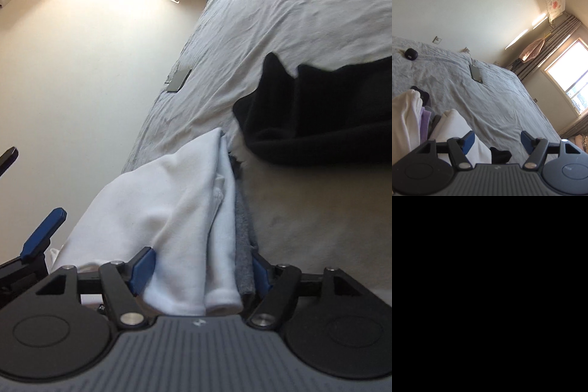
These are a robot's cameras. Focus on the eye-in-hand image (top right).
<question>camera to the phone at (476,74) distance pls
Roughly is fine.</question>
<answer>0.70 meters</answer>
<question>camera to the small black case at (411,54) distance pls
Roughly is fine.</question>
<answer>0.33 meters</answer>
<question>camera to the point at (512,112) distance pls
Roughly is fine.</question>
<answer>0.68 meters</answer>
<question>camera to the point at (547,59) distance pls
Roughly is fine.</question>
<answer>2.18 meters</answer>
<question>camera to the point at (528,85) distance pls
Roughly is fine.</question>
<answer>2.43 meters</answer>
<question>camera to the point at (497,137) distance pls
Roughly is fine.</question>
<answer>0.42 meters</answer>
